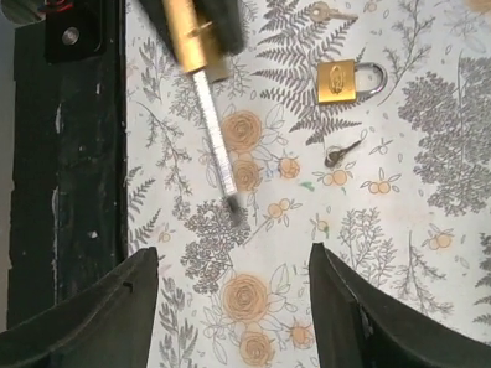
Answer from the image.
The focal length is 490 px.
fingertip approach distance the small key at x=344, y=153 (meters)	0.204
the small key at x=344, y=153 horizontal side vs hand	right
